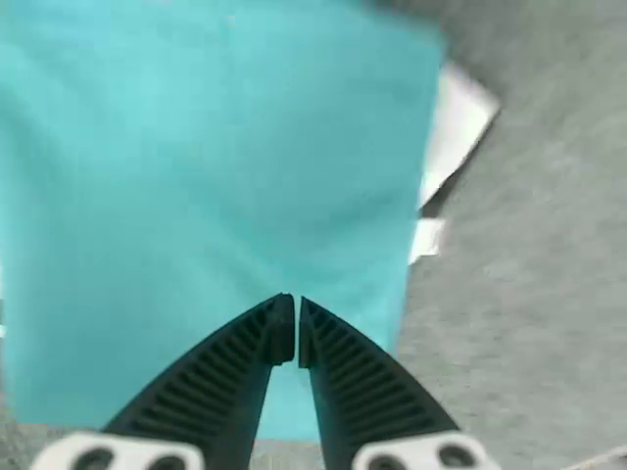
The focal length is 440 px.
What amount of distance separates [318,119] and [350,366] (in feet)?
0.41

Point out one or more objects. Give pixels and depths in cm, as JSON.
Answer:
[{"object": "teal shirt", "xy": [197, 147], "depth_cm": 19.6}]

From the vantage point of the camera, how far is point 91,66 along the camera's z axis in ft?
0.60

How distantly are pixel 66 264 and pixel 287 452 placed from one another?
0.501ft

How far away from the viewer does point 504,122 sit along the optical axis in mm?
220

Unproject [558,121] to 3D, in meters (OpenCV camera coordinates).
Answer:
(0.119, -0.057, 0.223)

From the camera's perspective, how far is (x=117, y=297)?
211 millimetres

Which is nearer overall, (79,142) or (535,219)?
(79,142)

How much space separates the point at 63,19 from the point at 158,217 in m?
0.09

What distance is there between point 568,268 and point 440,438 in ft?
0.68

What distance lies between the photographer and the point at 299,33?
0.611 feet

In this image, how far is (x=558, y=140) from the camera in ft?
0.74

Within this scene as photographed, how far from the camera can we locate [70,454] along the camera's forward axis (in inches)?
2.71

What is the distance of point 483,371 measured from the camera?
0.26 metres

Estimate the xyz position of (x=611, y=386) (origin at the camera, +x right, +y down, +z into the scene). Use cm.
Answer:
(18.1, 9.4, 27.7)

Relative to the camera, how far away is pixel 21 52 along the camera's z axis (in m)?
0.18

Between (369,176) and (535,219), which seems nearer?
(369,176)
